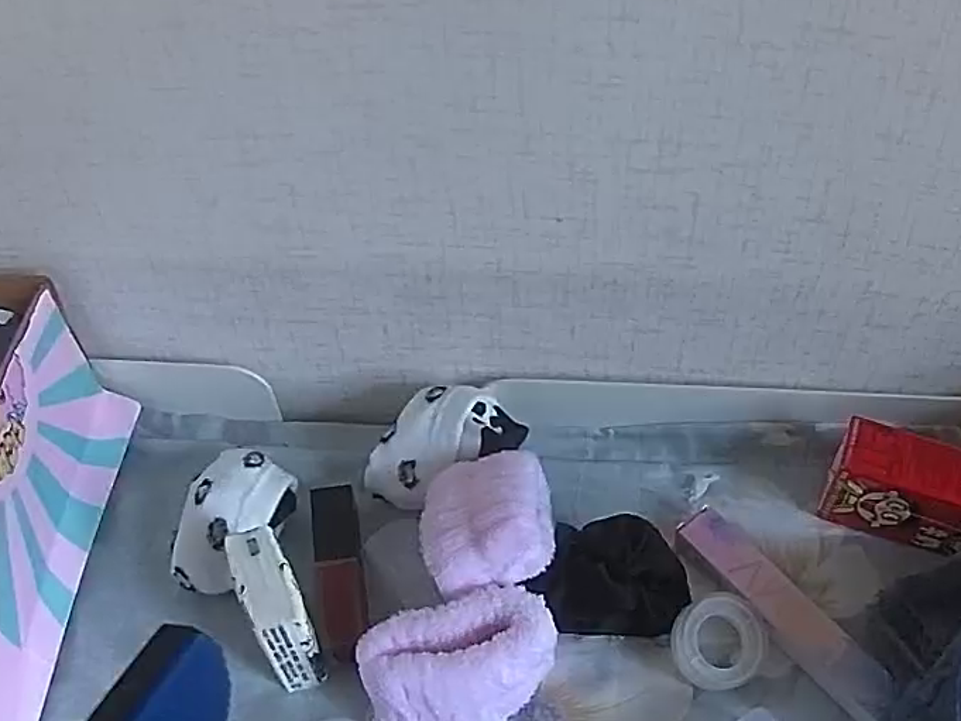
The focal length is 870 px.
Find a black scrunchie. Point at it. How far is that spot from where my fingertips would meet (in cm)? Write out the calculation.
Where the fingertips would meet: at (585, 610), depth ≈ 12.9 cm
Black scrunchie: at (618, 573), depth ≈ 35.9 cm
Forward = object depth - fingertip depth = 35.9 - 12.9 = 23.0 cm
Right of the fingertips ≈ 1.6 cm
Down from the fingertips ≈ 4.9 cm
Straight-line distance = √(forward² + right² + down²) = √(23.0² + 1.6² + 4.9²) = 23.6 cm
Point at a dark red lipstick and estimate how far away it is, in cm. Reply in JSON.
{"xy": [336, 566], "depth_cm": 36.7}
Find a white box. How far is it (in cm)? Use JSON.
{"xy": [278, 608], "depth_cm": 34.2}
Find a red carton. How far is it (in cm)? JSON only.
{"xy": [920, 486], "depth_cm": 38.2}
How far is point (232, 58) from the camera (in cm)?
27.7
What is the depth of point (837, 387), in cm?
44.2
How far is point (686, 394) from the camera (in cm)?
43.1
